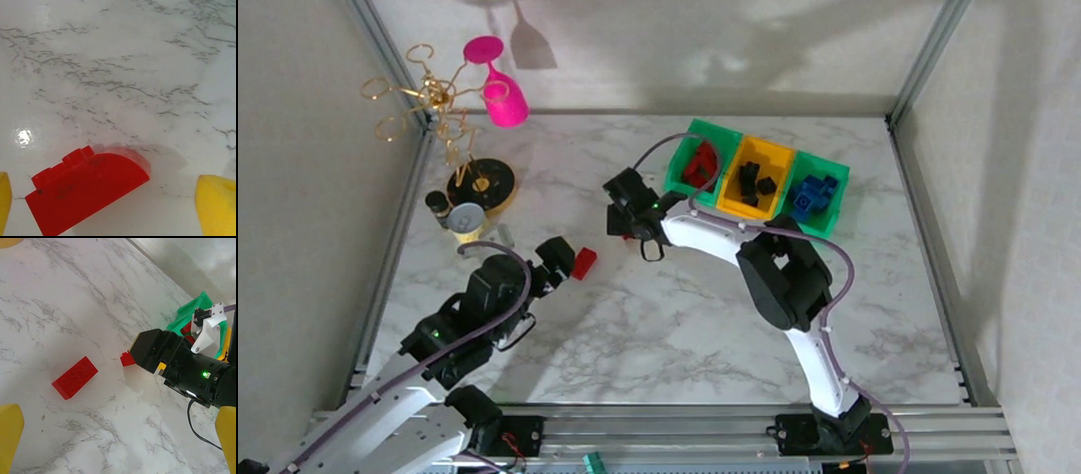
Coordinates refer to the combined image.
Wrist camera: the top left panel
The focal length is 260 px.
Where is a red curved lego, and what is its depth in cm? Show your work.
Pixel: (88, 189)
Edge pixels: (32, 213), (134, 152)
Span in pixels = sqrt((134 - 32)^2 + (213 - 152)^2) = 119 px
Actual span: about 5.3 cm
Distance from the camera = focal length * actual span / span in pixels = 260 * 5.3 / 119 = 11.6 cm
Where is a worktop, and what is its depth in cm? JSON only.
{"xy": [88, 25], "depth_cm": 14.1}
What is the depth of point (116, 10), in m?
0.140
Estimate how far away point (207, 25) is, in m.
0.129
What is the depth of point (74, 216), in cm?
11.0
